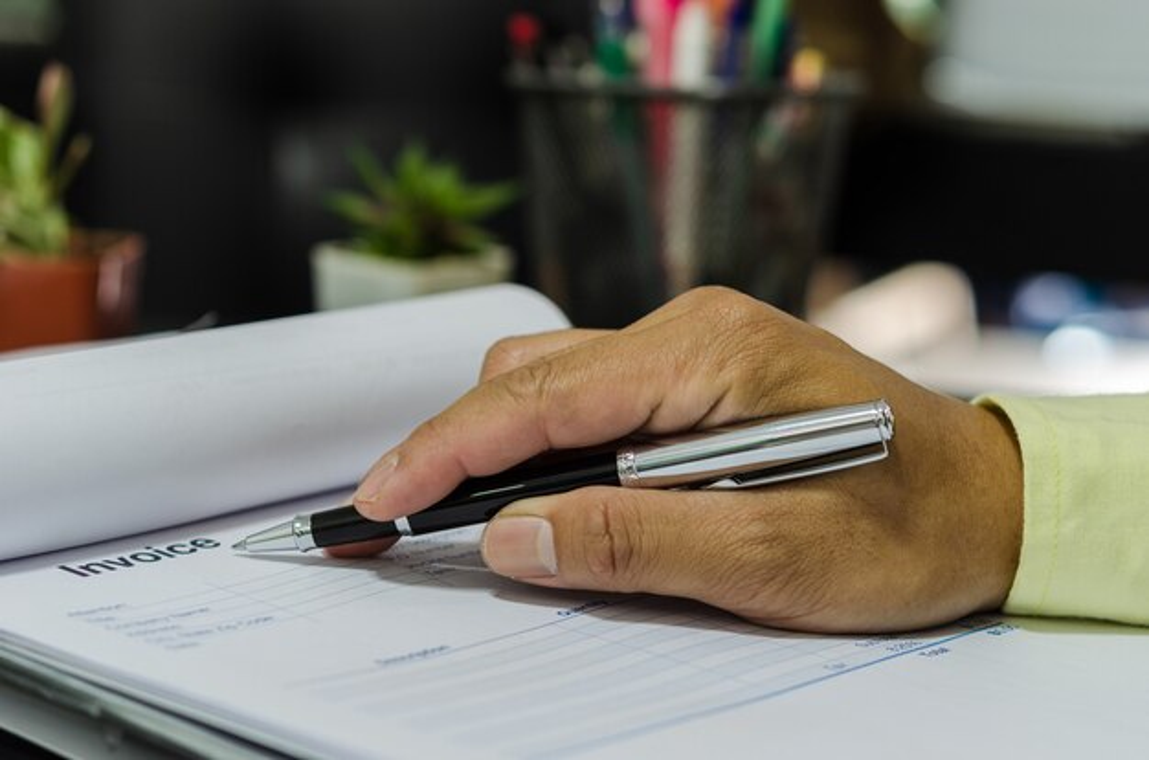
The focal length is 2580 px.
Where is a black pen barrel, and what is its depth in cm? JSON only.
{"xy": [468, 500], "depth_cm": 50.8}
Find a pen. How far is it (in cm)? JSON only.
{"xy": [628, 472], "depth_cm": 50.0}
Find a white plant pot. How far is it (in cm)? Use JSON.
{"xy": [397, 274], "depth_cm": 74.4}
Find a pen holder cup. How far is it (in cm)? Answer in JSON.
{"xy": [676, 190], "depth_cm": 76.4}
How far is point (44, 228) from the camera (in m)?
0.716
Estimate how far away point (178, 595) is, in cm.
49.7
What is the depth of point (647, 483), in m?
0.500
